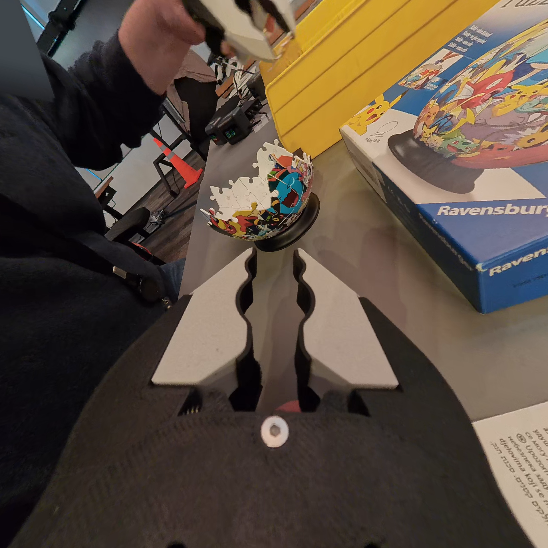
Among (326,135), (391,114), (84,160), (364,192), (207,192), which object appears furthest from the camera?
(207,192)

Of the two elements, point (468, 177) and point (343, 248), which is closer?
point (468, 177)

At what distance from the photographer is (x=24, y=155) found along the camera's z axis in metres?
0.243

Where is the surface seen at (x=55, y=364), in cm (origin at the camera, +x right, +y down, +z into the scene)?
(-18.7, 7.7, 19.7)

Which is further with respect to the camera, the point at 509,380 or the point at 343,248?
the point at 343,248

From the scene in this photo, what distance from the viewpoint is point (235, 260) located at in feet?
0.386

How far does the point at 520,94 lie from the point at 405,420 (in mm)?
175

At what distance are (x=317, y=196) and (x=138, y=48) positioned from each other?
33.7cm

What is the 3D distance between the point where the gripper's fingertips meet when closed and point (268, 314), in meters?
0.079

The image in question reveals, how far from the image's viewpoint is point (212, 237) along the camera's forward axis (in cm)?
37.1

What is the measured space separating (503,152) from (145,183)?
4668mm

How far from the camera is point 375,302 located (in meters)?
0.159

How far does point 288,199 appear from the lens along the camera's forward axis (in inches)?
7.63

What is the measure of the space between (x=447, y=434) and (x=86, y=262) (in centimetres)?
32.2

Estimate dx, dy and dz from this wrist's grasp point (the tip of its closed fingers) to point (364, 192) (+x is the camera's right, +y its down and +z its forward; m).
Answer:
(0.087, -0.064, 0.070)

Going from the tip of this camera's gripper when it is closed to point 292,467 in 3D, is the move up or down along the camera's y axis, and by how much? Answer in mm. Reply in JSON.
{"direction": "down", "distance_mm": 52}

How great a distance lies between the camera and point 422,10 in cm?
21.6

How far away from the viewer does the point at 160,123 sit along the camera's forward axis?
3.339 meters

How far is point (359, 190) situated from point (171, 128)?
4.084 m

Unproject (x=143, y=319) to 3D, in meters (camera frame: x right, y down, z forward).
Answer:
(-0.165, 0.057, 0.289)

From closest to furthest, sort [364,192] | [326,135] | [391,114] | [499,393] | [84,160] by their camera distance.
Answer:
1. [499,393]
2. [391,114]
3. [364,192]
4. [326,135]
5. [84,160]

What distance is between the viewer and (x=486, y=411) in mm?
102

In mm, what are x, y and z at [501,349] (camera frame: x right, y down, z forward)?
(109, 36, 110)

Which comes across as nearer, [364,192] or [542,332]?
[542,332]

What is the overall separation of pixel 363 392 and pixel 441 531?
2.6 cm

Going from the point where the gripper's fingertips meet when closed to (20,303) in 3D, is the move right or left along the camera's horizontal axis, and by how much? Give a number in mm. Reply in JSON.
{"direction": "left", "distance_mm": 213}

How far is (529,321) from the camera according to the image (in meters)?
0.110
